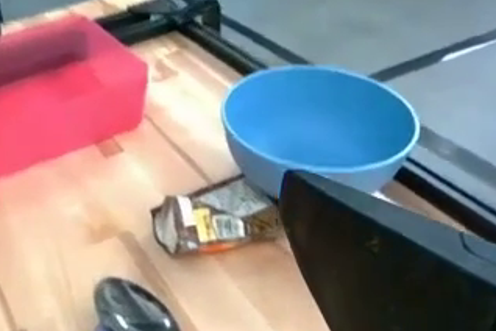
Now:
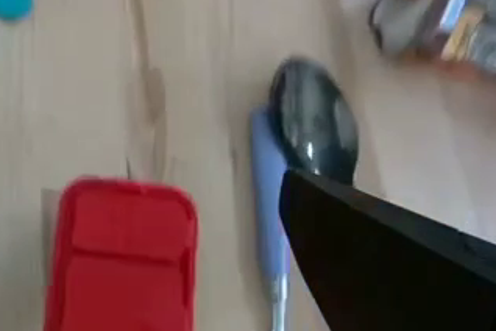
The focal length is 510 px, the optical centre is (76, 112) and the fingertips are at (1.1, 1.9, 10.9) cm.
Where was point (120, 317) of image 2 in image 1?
out of view
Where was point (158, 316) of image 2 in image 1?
out of view
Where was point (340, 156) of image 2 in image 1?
out of view
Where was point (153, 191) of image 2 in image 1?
out of view
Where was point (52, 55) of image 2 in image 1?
out of view
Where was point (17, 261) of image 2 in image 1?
out of view
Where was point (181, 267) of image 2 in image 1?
out of view
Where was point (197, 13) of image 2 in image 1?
[42, 281]
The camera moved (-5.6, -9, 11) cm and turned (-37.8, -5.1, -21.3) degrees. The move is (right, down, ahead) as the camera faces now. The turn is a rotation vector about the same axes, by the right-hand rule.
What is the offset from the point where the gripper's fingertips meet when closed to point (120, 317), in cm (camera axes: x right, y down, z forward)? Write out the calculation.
In image 1: out of view, so can't triangulate
Depth by eye ≈ 15.9 cm
Right of the camera = (x - centre x) * depth / focal length = (120 - 76) * 15.9 / 510 = 1.4 cm
Down from the camera = (y - centre y) * depth / focal length = (317 - 112) * 15.9 / 510 = 6.4 cm
Offset = (right, down, depth) - fingertips = (1.4, 6.4, 15.9) - (1.1, 1.9, 10.9) = (0.3, 4.5, 5.0) cm
Would closing now pinch that exact spot? no
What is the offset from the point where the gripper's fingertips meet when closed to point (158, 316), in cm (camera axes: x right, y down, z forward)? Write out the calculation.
In image 1: out of view, so can't triangulate
Depth by eye ≈ 15.9 cm
Right of the camera = (x - centre x) * depth / focal length = (158 - 76) * 15.9 / 510 = 2.6 cm
Down from the camera = (y - centre y) * depth / focal length = (316 - 112) * 15.9 / 510 = 6.4 cm
Offset = (right, down, depth) - fingertips = (2.6, 6.4, 15.9) - (1.1, 1.9, 10.9) = (1.5, 4.5, 5.0) cm
Would closing now pinch that exact spot? no
